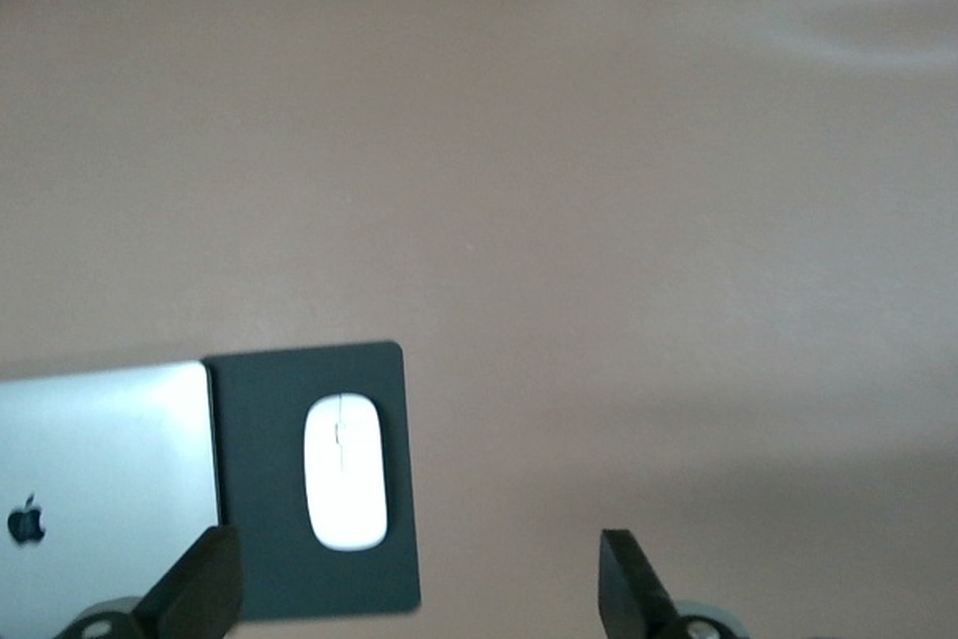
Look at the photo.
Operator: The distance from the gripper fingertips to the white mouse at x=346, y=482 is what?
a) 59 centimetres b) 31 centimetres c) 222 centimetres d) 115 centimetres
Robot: b
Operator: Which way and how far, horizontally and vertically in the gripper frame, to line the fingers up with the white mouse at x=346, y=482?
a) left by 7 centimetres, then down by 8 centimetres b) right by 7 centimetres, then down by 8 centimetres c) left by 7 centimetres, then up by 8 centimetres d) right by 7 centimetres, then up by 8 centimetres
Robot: a
